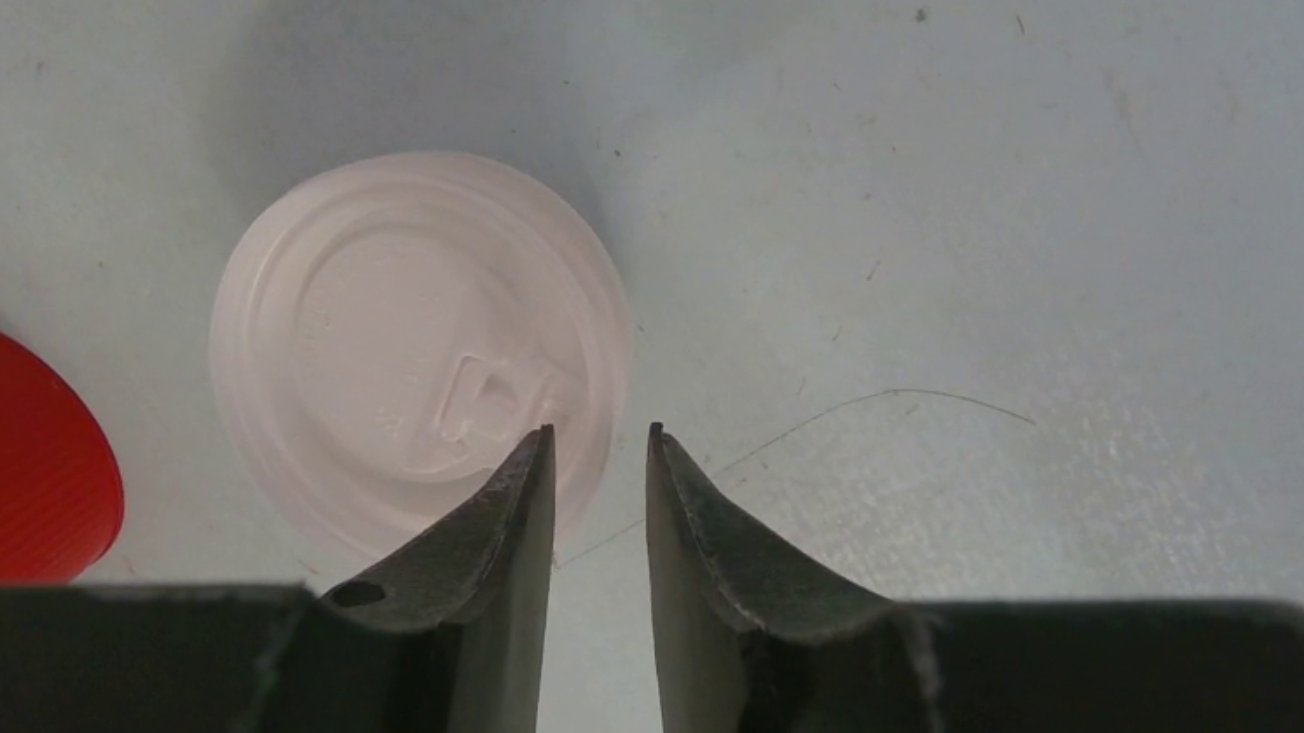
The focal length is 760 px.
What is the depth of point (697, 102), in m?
0.173
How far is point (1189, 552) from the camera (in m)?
0.197
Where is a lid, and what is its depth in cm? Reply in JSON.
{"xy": [423, 325], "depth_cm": 16.8}
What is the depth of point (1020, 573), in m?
0.208
